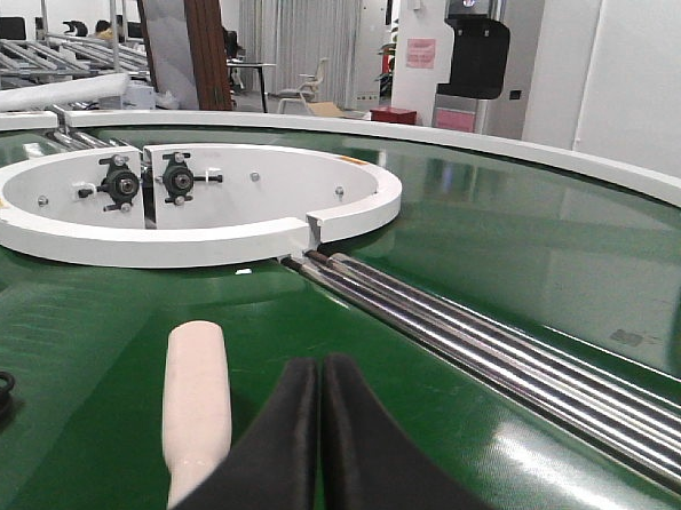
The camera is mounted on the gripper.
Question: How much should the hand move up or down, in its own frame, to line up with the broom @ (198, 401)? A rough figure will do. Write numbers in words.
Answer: thirteen centimetres down

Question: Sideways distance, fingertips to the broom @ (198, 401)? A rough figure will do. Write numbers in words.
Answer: seven centimetres to the left

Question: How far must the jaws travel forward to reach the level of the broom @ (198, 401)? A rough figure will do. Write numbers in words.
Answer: seventeen centimetres

